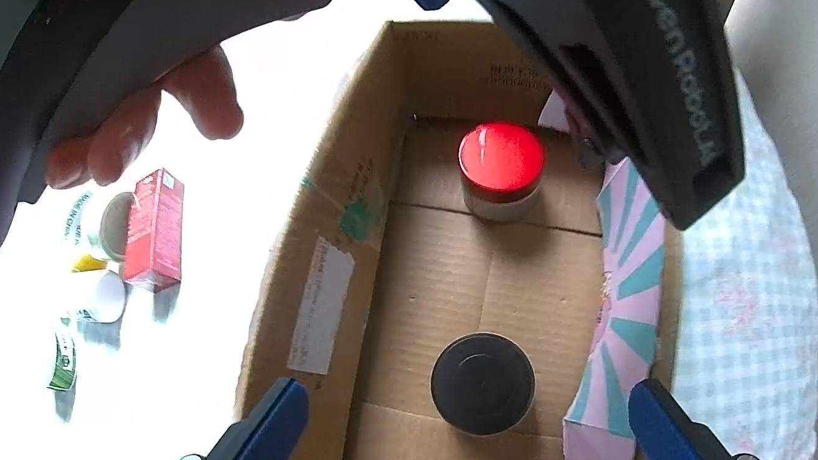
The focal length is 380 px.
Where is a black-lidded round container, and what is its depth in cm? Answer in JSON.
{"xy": [481, 375], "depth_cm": 18.4}
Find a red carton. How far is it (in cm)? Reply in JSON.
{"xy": [152, 258], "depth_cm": 22.3}
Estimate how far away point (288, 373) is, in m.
0.15
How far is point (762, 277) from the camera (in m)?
0.24
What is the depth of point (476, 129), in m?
0.22
